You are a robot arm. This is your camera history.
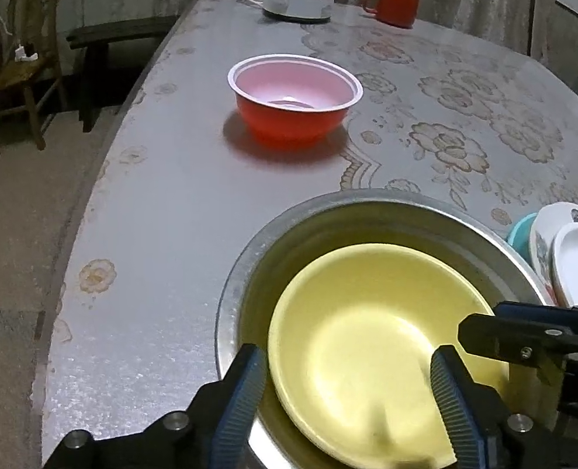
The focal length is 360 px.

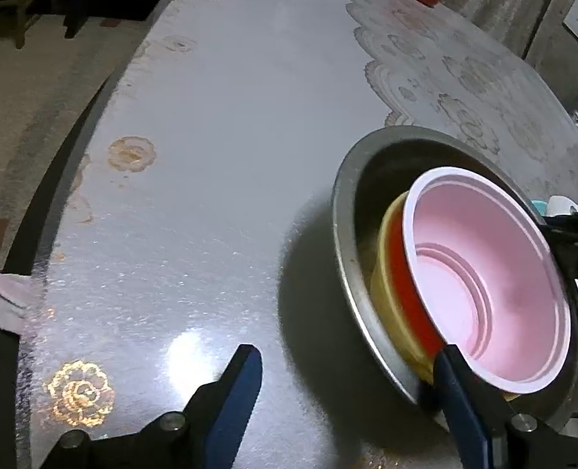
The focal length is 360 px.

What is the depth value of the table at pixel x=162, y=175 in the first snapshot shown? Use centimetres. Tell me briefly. Maybe 26.9 centimeters.
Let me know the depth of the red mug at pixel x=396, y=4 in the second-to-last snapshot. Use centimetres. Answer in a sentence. It's about 62.0 centimeters away.
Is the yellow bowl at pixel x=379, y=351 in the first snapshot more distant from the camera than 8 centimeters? yes
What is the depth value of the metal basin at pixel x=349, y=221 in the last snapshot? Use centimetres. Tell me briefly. Depth: 12.9 centimeters.
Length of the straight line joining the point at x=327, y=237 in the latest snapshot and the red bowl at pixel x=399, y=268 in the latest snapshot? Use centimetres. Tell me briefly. roughly 7.5 centimeters
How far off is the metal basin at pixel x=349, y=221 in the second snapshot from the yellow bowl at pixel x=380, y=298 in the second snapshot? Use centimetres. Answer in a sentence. That's roughly 3.0 centimeters.
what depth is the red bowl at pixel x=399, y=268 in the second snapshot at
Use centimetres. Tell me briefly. Roughly 12.2 centimeters.
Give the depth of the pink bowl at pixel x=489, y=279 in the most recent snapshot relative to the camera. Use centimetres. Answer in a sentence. I'd estimate 17.7 centimeters.
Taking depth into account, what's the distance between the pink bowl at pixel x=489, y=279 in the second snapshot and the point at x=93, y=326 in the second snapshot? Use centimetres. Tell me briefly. About 19.9 centimeters.
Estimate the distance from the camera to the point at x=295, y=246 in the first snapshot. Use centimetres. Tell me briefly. About 17.7 centimeters.
